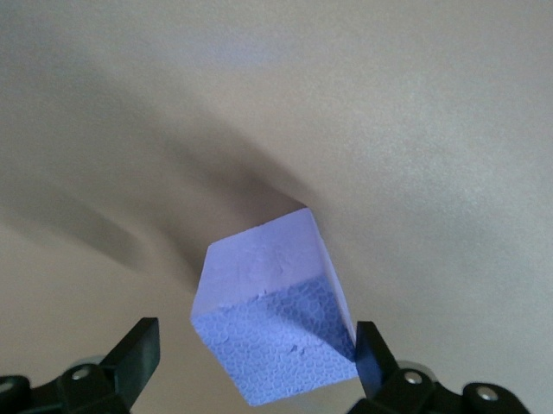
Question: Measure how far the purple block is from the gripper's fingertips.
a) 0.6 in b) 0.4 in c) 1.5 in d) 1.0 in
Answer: c

